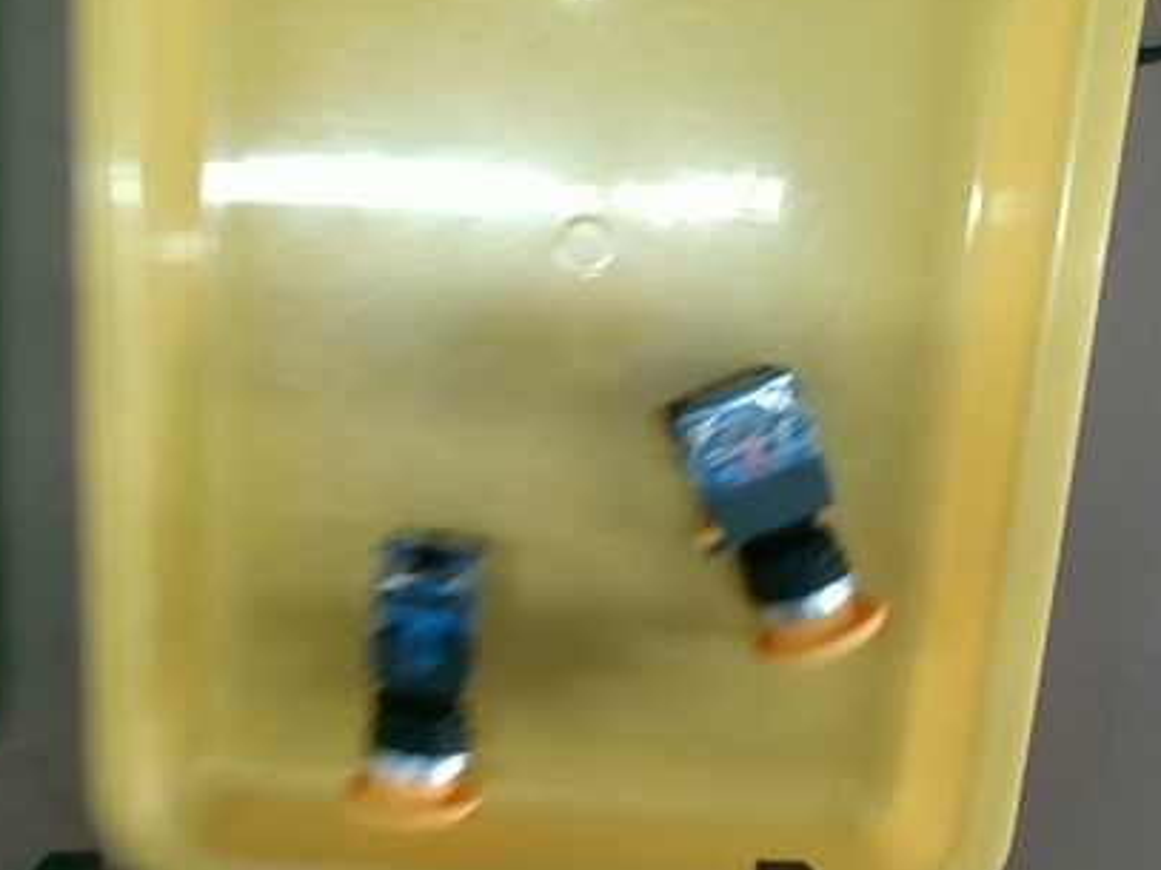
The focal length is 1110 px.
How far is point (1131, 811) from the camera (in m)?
0.34
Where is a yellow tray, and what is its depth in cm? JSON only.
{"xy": [509, 124], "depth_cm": 30.7}
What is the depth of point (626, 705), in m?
0.34
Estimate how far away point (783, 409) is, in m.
0.30
